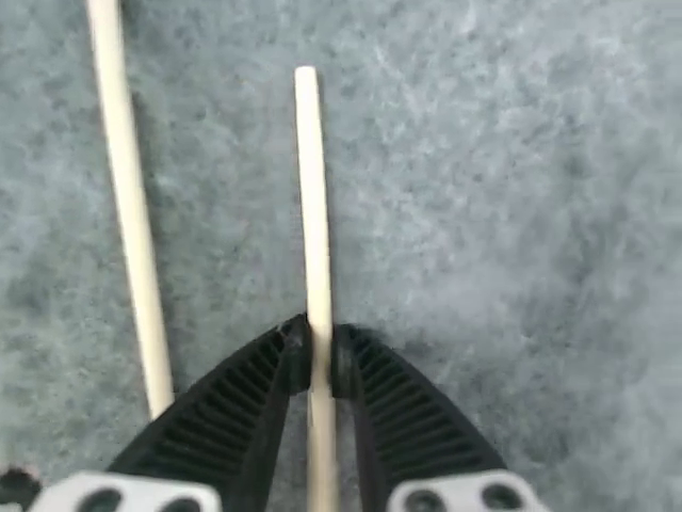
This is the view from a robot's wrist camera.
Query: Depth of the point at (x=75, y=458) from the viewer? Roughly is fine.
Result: 12cm
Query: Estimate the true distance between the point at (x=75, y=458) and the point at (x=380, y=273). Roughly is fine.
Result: 9cm
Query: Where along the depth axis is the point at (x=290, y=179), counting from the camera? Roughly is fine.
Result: 11cm
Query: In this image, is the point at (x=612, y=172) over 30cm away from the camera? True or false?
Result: false
